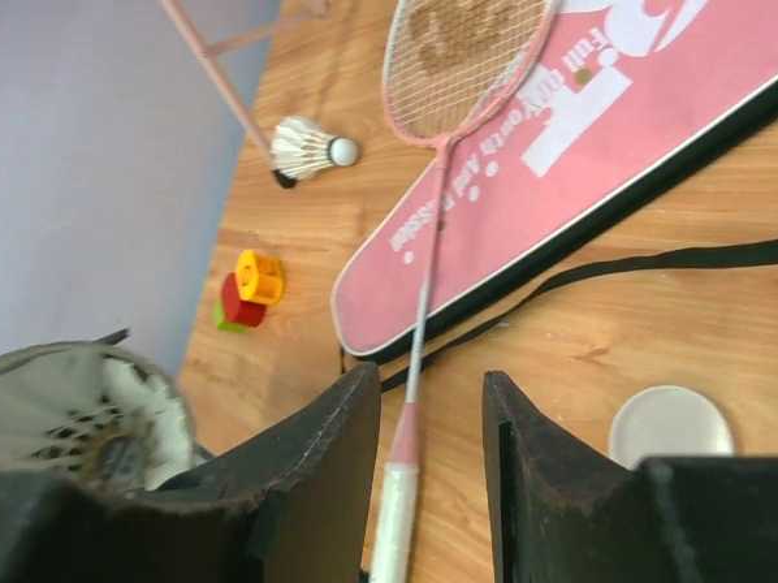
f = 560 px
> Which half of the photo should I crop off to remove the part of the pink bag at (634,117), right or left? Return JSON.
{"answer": "right"}
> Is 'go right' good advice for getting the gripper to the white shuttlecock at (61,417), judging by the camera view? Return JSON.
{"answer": "no"}
